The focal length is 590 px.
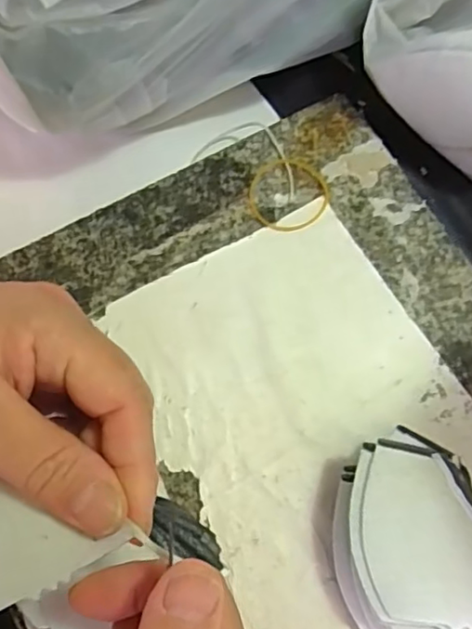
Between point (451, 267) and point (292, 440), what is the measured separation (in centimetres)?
13.4

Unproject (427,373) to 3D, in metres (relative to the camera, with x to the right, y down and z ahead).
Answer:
(0.102, 0.032, 0.323)

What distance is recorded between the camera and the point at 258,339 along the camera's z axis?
323mm

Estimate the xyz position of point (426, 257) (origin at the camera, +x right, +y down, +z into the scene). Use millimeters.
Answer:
(107, -31, 344)

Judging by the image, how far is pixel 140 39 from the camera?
1.002 feet

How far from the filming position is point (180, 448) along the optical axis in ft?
0.99

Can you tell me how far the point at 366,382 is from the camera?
1.045 feet

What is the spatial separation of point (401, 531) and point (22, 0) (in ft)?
0.97

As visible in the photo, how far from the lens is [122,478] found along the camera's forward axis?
7.47 inches

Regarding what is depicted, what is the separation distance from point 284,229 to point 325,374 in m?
0.09

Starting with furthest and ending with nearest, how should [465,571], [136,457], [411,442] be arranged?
1. [411,442]
2. [465,571]
3. [136,457]

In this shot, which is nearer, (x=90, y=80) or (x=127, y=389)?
(x=127, y=389)

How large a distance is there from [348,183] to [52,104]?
0.559 feet

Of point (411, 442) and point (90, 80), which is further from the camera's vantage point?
point (90, 80)

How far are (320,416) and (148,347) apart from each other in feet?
0.32

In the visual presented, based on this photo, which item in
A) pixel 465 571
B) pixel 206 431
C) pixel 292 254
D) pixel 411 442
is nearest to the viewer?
pixel 465 571

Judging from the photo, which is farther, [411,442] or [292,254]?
[292,254]

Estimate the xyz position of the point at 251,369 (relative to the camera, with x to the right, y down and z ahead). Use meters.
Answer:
(0.008, 0.030, 0.318)

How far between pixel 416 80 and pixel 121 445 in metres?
0.25

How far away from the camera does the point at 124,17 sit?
11.85 inches

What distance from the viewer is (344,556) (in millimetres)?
275

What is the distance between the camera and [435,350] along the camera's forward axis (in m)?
0.33

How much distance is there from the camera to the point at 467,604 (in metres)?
0.25
